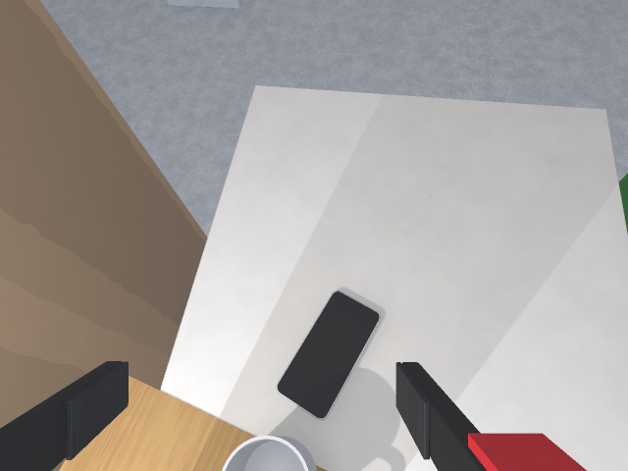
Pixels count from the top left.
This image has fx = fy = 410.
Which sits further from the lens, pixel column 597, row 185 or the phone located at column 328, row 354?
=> pixel column 597, row 185
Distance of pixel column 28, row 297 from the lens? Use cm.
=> approx. 69.8 cm
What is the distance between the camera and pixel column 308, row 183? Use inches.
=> approx. 24.4 in
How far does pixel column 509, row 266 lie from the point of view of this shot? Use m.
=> approx. 0.539 m
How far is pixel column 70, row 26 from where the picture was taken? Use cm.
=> approx. 231.7 cm
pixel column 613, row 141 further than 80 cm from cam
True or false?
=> true
